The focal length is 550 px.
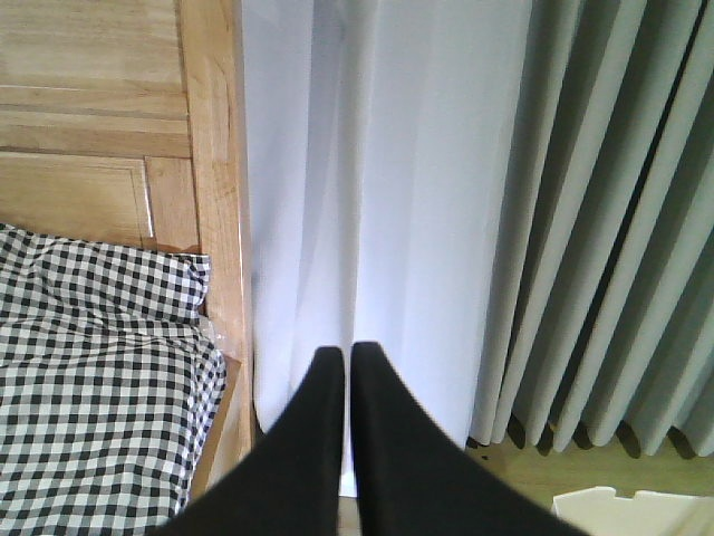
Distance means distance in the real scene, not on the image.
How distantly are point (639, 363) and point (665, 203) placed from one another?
1.132 feet

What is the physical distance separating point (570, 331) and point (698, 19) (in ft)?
1.916

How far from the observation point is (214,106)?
2.317 feet

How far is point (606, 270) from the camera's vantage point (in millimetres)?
1056

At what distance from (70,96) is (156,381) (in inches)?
14.85

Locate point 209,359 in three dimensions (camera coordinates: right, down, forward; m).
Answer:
(-0.191, 0.161, 0.782)

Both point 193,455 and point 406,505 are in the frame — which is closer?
point 406,505

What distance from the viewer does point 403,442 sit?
0.079 metres

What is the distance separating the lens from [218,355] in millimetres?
813

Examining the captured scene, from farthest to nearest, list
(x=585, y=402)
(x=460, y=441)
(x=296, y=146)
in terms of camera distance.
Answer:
1. (x=585, y=402)
2. (x=460, y=441)
3. (x=296, y=146)

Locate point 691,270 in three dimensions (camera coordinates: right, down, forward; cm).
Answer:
(65.1, 4.8, 104.7)

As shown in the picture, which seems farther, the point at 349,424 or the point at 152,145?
the point at 152,145

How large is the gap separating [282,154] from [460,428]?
59.5cm

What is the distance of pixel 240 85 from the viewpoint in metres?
0.722

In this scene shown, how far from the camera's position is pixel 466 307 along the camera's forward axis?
93.6 cm

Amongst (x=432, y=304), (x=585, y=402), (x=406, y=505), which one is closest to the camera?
(x=406, y=505)

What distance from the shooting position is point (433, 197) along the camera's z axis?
868 millimetres

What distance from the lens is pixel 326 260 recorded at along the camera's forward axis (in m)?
0.914

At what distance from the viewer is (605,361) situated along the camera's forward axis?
119.6cm

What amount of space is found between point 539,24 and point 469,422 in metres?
0.702

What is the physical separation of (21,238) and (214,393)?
34.6 cm

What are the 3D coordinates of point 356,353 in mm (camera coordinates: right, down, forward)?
(3, 23, 118)
